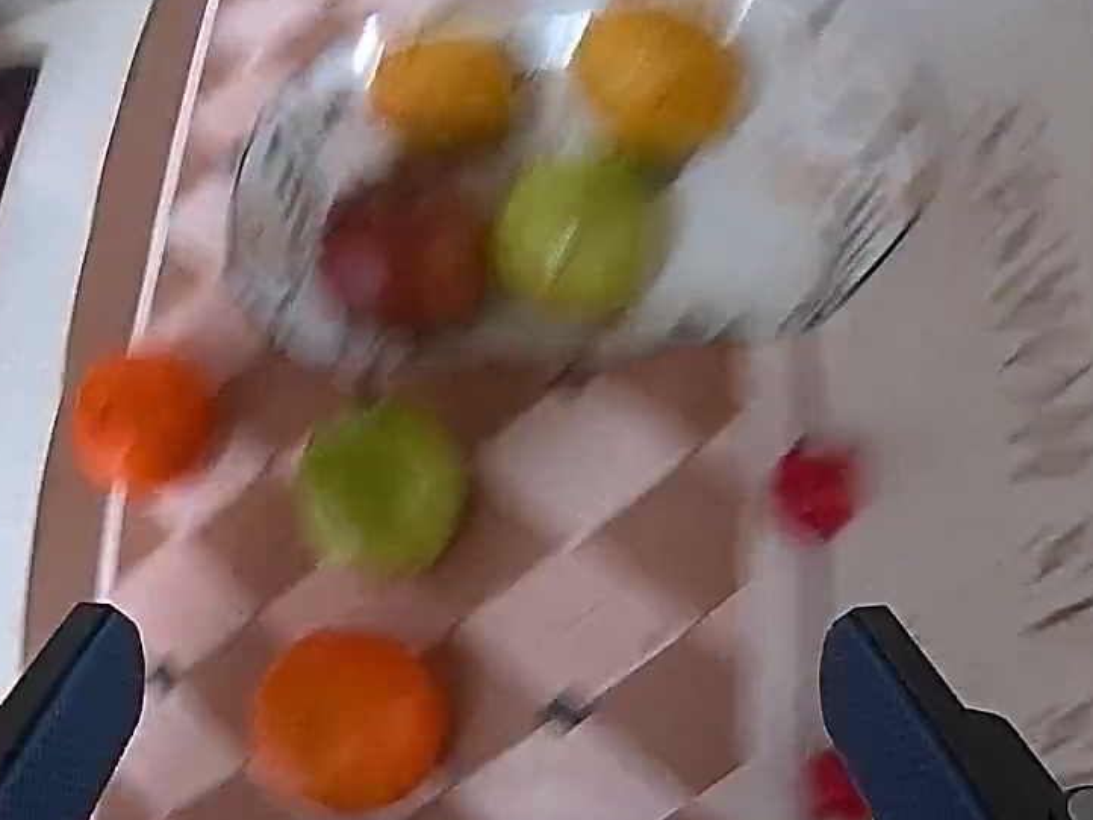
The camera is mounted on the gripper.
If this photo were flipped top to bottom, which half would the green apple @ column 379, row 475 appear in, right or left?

left

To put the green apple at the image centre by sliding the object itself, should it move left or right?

right

